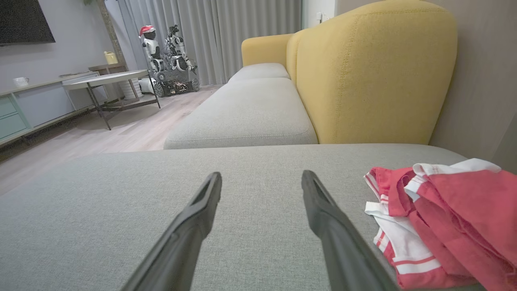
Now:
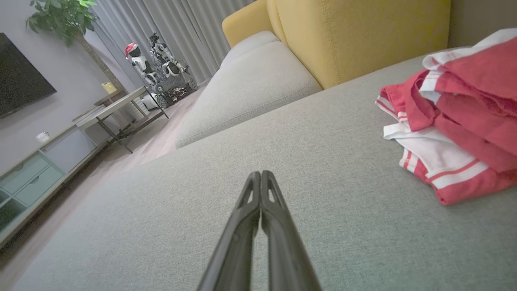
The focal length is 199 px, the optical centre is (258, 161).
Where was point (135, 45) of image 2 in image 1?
[153, 28]
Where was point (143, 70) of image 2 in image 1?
[152, 54]
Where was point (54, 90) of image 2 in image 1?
[52, 40]
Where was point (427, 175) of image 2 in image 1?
[393, 259]
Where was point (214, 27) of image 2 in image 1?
[233, 40]
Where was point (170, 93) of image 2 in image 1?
[170, 84]
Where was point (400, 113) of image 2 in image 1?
[382, 195]
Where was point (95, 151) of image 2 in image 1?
[70, 114]
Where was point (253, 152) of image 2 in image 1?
[247, 184]
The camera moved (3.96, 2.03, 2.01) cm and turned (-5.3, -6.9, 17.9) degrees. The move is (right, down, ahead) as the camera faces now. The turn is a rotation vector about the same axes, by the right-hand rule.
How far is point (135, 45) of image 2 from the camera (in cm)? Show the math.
Match in image 1: (153, 28)
Lens distortion: small
Corrected for the turn = (153, 28) rotated by (5.3, 6.9, -17.9) degrees = (139, 46)
Disparity in x = 139 - 135 = 4 px, too small to triangulate
Depth: about 311.9 cm
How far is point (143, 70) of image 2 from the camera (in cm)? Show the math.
Match in image 1: (152, 54)
Lens distortion: small
Corrected for the turn = (152, 54) rotated by (5.3, 6.9, -17.9) degrees = (147, 72)
Disparity in x = 147 - 143 = 4 px, too small to triangulate
Depth: about 322.2 cm
